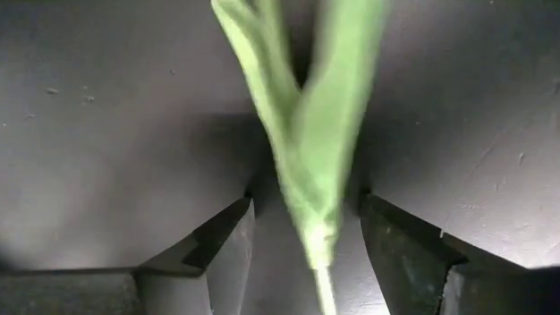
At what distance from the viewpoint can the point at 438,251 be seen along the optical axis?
0.064 m

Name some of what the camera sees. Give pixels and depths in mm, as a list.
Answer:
- green leafy stem (307, 148): 95 mm

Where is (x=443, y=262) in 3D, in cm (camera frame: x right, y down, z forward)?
(3.4, 2.2, 6.0)

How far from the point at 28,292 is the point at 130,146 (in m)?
0.072

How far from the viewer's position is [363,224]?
0.101 metres

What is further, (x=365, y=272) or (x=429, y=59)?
(x=365, y=272)

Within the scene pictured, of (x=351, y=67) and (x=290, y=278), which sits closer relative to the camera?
(x=351, y=67)

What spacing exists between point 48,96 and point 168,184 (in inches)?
1.88

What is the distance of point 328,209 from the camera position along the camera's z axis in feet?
0.334

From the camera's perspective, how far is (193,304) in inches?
1.99

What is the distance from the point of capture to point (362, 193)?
103 mm

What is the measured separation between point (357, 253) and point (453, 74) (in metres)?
0.071

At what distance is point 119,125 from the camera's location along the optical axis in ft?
0.323

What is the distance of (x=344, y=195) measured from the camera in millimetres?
103

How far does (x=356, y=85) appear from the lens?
3.47 inches

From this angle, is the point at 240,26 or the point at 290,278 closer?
the point at 240,26

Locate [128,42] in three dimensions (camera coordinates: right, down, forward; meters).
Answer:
(-0.046, -0.035, 0.089)

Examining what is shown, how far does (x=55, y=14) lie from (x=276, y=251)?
0.105 metres
